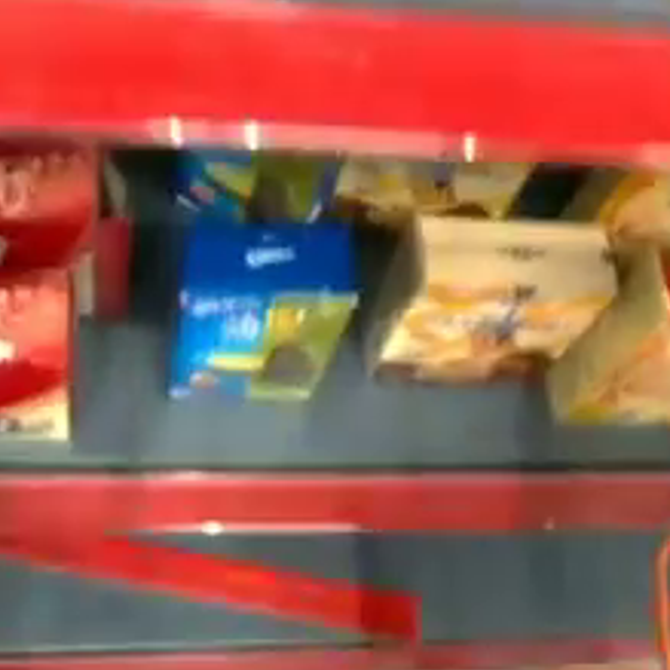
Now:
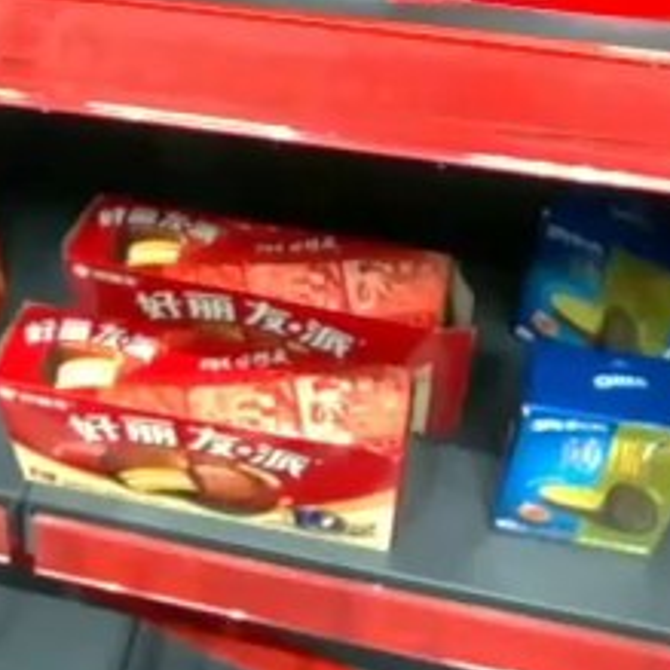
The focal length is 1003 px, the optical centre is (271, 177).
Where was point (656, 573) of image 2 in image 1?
[317, 409]
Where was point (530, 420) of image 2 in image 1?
[189, 306]
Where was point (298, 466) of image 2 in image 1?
out of view
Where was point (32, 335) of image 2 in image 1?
out of view
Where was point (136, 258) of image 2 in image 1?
out of view
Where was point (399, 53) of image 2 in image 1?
out of view
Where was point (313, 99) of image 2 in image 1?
out of view
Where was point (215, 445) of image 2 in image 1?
out of view
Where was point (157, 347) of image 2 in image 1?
out of view
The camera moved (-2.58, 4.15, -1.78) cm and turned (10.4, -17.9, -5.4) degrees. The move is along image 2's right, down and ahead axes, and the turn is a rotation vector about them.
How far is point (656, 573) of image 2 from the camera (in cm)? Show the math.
Same point in image 1: (317, 409)
Lens distortion: small
Without the rotation = (317, 409) rotated by (-10.4, 17.9, 5.4) degrees = (626, 655)
Parallax in y = 655 − 573 = 82 px
Pixels from centre = 655 − 177 = 478 px
Depth = (focal length × move down − pixels from centre × move ahead) ÷ parallax = (1003 × 4.15 − 478 × (-1.78)) ÷ 82 = (4162.45 − (-850.84)) ÷ 82 = 5013.29 ÷ 82 = 61.1 cm
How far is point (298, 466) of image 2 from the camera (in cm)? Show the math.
Same point in image 1: out of view, so can't triangulate
Depth ≈ 56.1 cm
